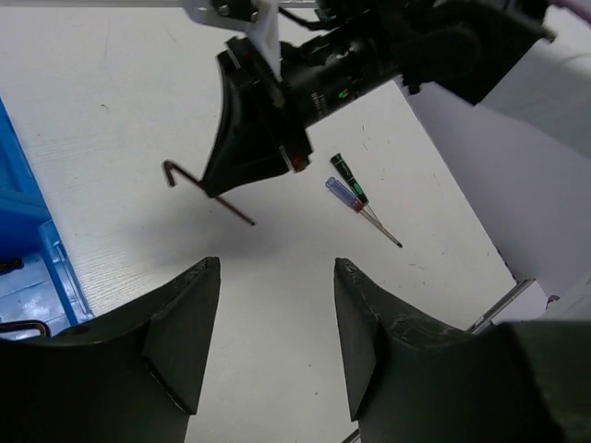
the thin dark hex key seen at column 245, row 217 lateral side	Left
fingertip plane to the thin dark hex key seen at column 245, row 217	24.8 centimetres
